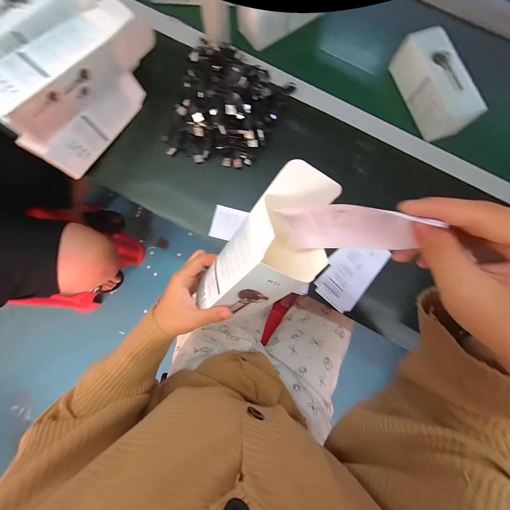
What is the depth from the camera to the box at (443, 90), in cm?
37.7
